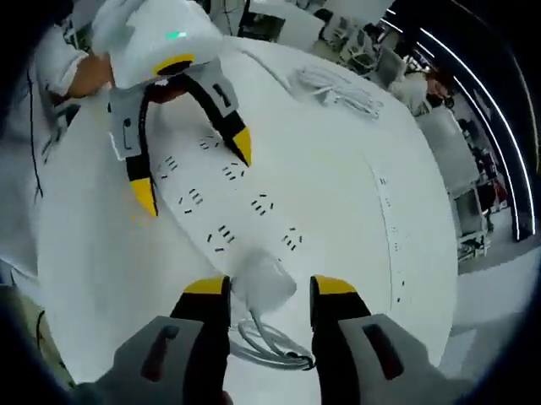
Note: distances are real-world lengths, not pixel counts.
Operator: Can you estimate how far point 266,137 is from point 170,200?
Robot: I get 157 millimeters.
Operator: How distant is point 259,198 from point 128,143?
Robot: roughly 135 millimeters
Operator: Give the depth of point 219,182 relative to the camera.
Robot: The camera is 168 millimeters from point 219,182.
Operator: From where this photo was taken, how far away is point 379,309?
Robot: The camera is 211 millimeters from point 379,309.
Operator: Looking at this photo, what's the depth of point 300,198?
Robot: Close to 226 millimeters.
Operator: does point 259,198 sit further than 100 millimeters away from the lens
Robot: Yes
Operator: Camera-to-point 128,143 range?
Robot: About 105 millimeters from the camera.
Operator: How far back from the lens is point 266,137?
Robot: Looks like 243 millimeters.
